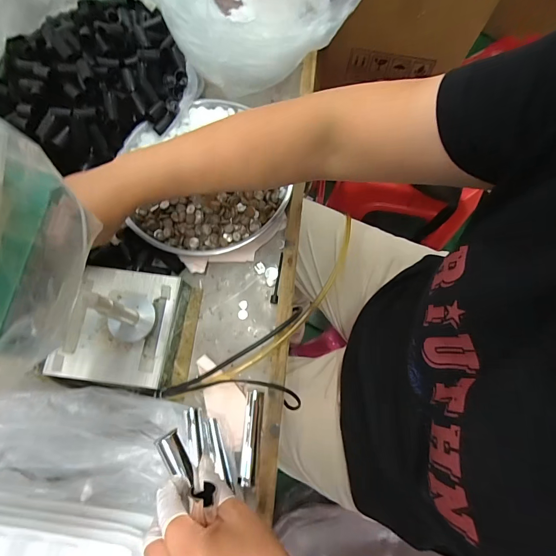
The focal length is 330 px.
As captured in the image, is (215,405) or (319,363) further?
(319,363)

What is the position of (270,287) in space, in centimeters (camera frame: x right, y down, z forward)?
(-1.0, 1.3, 42.6)

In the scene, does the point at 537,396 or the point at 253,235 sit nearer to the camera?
the point at 537,396

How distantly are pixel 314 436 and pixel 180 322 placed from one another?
0.24 m

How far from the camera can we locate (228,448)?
0.36 m

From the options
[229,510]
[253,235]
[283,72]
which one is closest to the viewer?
[229,510]

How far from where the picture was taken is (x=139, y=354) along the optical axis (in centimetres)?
35.1

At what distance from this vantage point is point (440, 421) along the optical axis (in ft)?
0.79

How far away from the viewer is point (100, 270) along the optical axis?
1.236 feet

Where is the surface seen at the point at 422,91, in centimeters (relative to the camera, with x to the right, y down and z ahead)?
(10.8, -14.0, 24.8)

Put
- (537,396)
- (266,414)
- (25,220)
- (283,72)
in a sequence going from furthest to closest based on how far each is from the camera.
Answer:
(283,72) > (266,414) > (537,396) > (25,220)

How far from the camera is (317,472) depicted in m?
0.45

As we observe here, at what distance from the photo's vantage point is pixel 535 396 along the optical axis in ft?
0.67

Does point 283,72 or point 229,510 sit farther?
point 283,72

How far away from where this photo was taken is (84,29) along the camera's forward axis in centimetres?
43.6

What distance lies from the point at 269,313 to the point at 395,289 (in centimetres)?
16.9

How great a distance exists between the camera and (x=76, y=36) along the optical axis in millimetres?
424

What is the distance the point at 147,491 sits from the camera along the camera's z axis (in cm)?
32.9

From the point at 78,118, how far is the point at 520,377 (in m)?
0.52

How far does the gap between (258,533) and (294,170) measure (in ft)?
0.97

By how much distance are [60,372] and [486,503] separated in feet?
1.26

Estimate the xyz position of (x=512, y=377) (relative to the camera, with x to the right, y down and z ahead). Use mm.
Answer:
(152, 64, 213)

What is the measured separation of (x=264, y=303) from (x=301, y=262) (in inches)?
6.53
